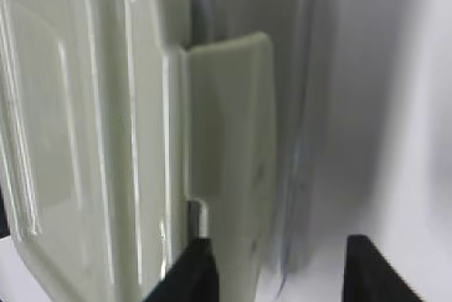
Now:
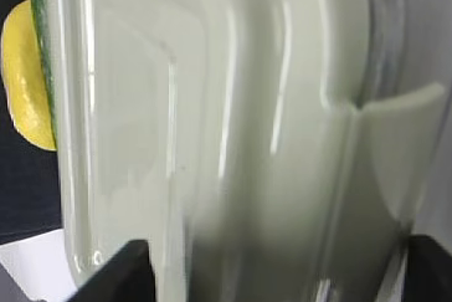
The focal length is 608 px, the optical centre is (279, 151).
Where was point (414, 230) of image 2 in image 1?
[302, 174]
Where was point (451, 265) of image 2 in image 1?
on the gripper
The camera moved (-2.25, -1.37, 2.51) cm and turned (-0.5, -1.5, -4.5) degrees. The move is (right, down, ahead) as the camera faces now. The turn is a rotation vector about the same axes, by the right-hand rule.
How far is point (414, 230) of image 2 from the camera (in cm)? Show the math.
In image 1: (302, 174)
Lens distortion: small
With the camera's turn undone = (302, 174) rotated by (0.5, 1.5, 4.5) degrees = (316, 171)
Disparity in x = 316 − 414 = -98 px
Pixels from centre = 316 − 279 = 37 px
Depth = (focal length × move right − pixels from centre × move ahead) ÷ disparity = (608 × (-2.25) − 37 × 2.51) ÷ (-98) = (-1368 − 92.87) ÷ (-98) = -1460.87 ÷ (-98) = 14.9 cm
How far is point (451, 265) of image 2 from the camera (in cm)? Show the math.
In image 1: it moves with the camera, so can't triangulate
Estimated depth ≈ 10.3 cm
